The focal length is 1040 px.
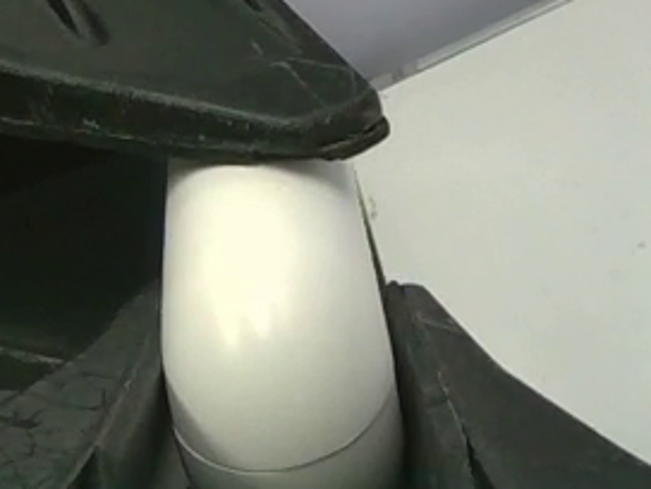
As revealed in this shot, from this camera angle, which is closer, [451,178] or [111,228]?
[111,228]

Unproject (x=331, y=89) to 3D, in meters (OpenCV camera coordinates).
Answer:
(0.001, -0.018, 0.120)

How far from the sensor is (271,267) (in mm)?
106

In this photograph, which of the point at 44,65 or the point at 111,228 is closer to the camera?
the point at 44,65

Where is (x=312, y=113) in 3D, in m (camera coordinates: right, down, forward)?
(-0.001, -0.015, 0.117)

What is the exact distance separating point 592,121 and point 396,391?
22.54 inches

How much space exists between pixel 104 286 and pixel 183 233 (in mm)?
51

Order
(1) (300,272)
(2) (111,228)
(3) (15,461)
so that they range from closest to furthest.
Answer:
(3) (15,461)
(1) (300,272)
(2) (111,228)

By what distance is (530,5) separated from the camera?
76.0 centimetres

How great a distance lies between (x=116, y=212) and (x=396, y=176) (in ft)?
1.73

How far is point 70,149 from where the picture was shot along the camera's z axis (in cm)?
18.4

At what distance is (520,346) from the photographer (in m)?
0.59

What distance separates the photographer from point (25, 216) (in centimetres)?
17.9

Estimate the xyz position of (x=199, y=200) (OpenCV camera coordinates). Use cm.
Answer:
(-1.5, -0.5, 12.1)

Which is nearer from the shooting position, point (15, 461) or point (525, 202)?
point (15, 461)

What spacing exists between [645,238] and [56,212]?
47.4cm

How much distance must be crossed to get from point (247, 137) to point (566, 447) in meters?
0.05

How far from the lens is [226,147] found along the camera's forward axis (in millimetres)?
120

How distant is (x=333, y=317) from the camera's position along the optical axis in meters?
0.10

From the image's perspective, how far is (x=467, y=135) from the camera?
68.8 centimetres

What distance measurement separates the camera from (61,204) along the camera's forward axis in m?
0.18

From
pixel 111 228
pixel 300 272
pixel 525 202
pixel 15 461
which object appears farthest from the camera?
pixel 525 202

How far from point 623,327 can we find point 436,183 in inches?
6.42
